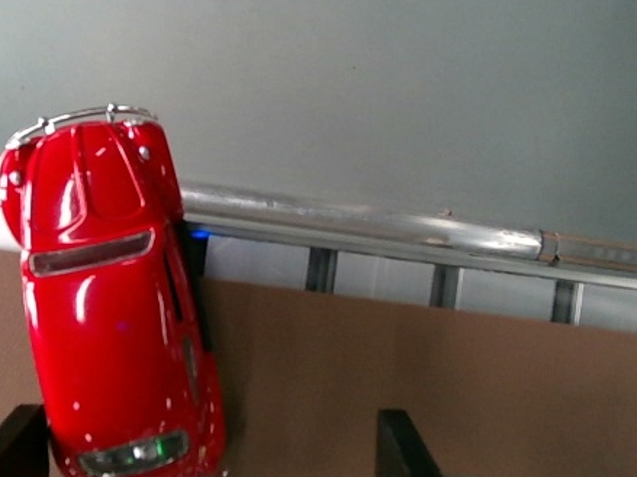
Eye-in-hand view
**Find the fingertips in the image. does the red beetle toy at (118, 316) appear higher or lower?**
The red beetle toy at (118, 316) is higher in the image.

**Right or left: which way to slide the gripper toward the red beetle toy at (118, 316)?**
Looks like left.

